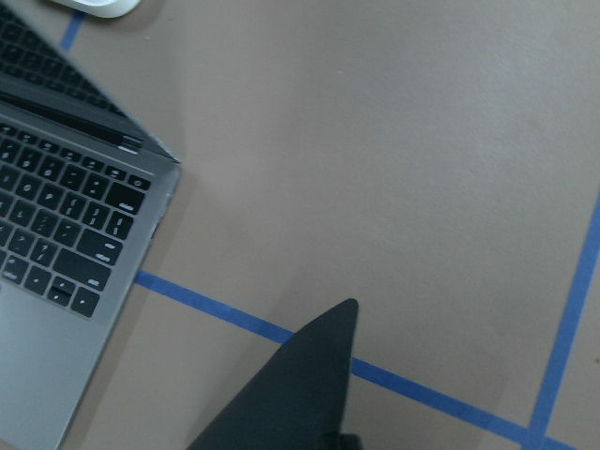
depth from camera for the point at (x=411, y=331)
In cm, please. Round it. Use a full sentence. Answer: The camera is separated from the point at (x=411, y=331) by 27 centimetres.
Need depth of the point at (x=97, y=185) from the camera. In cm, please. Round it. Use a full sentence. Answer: Measured from the camera, the point at (x=97, y=185) is 31 centimetres away.
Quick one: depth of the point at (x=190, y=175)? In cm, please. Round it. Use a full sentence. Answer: The point at (x=190, y=175) has a depth from the camera of 32 centimetres.
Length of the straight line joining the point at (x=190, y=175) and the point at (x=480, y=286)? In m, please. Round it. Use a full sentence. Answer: The 3D distance between the point at (x=190, y=175) and the point at (x=480, y=286) comes to 0.21 metres.
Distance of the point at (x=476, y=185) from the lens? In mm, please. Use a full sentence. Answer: From the lens, the point at (x=476, y=185) is about 287 millimetres away.
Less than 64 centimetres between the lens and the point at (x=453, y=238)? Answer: yes
